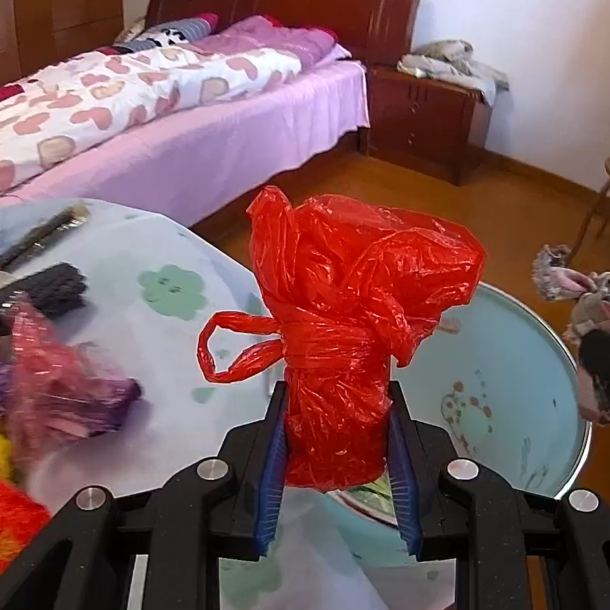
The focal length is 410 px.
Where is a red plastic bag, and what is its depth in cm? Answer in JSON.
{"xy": [356, 322], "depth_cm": 10.5}
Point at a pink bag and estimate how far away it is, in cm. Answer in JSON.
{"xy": [60, 388], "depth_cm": 16.3}
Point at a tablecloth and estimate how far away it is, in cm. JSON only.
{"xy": [178, 335], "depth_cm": 24.4}
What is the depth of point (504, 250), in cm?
143.1
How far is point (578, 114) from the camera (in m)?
1.61
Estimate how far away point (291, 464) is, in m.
0.11
